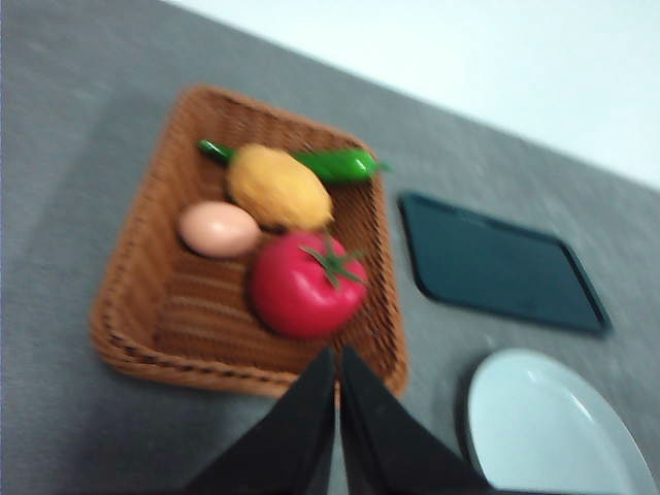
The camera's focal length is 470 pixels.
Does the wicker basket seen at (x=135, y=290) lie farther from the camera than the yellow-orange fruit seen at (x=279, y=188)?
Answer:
no
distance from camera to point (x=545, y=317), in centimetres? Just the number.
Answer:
51.7
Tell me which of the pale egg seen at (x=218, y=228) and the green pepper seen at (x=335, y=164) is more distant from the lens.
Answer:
green pepper
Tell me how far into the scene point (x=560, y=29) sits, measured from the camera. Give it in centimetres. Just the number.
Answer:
69.7
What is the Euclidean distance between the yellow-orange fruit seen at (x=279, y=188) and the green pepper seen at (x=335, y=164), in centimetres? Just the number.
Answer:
7.7
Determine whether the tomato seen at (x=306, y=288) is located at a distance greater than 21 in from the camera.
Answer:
no
